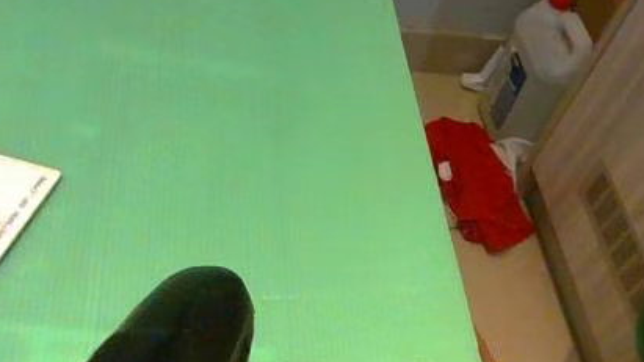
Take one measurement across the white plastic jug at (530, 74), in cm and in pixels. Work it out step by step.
Real span: about 22.4 cm
Endpoints: (492, 136), (570, 11)
Span in pixels = sqrt((570 - 492)^2 + (136 - 11)^2) = 147 px
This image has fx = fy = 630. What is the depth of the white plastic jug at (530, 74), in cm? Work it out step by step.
Depth = focal length * real span / span in pixels = 630 * 22.4 / 147 = 96.0 cm
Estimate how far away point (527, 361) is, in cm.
91.3
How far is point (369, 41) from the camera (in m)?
0.404
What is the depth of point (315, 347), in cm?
27.6
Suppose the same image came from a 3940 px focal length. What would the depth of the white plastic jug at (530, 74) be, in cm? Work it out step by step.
Depth = focal length * real span / span in pixels = 3940 * 22.4 / 147 = 600.4 cm
